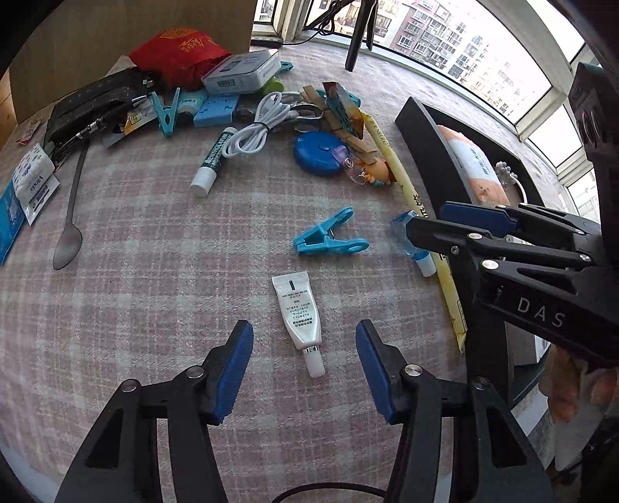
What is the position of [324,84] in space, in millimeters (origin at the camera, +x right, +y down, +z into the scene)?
(18, -172, 182)

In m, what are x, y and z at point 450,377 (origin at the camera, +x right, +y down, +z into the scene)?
(0.125, 0.099, 0.159)

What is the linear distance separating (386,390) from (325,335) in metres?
0.083

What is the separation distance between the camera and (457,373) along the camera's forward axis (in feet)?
0.531

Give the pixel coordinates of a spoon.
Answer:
(72, 217)

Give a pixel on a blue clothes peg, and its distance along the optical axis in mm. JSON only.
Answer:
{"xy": [329, 240], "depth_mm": 159}

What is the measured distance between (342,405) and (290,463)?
0.180ft

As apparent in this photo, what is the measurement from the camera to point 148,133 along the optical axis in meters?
0.171

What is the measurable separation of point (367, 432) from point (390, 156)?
22.7 cm

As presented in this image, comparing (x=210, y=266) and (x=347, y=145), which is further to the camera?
(x=347, y=145)

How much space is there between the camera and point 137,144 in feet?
0.540

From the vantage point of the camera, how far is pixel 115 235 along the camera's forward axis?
0.136 m

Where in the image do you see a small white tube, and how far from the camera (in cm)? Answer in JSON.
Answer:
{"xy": [300, 310], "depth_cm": 14.6}

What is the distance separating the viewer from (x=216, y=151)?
16.2 cm

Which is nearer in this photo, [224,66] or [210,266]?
[210,266]

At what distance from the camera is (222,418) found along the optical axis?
64mm

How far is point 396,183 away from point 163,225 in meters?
0.211

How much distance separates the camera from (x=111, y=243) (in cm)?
13.3

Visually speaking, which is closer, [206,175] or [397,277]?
[206,175]

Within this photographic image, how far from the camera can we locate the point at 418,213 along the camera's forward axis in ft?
0.593
